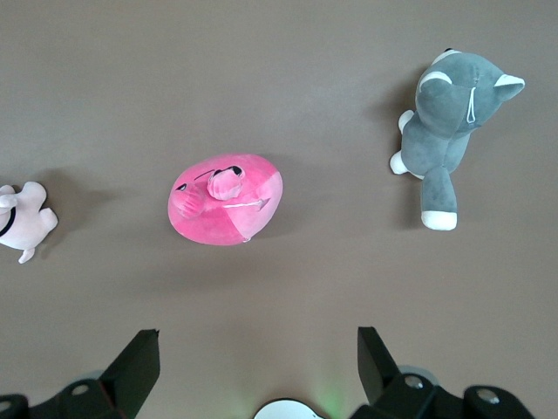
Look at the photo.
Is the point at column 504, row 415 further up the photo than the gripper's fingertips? no
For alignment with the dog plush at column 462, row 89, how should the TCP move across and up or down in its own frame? 25.7 cm right, 18.8 cm up
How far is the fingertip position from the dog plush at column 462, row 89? 44.2 cm
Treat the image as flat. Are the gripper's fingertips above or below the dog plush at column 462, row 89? below
